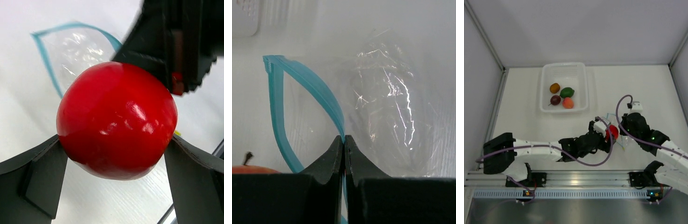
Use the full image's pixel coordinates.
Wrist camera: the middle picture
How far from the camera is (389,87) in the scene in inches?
9.80

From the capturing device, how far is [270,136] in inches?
11.47

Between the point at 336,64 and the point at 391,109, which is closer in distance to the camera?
the point at 391,109

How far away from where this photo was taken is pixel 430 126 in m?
0.23

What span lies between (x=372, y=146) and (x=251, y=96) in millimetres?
211

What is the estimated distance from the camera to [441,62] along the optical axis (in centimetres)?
23.4

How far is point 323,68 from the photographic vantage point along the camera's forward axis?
0.902 feet

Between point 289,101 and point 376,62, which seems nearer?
point 376,62

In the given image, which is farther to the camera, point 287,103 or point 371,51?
point 287,103

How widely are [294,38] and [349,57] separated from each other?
0.10m

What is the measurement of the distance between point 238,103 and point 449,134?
32.2cm

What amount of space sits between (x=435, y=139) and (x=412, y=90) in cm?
7.0

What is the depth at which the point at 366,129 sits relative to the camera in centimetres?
25.4

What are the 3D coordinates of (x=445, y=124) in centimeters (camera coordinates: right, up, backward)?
(12.9, -1.6, -22.8)

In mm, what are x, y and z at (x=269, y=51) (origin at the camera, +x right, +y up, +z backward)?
(-120, 98, -300)

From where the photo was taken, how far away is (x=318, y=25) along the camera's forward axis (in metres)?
0.28

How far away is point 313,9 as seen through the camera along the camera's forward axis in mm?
284

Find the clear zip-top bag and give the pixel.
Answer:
(396,107)
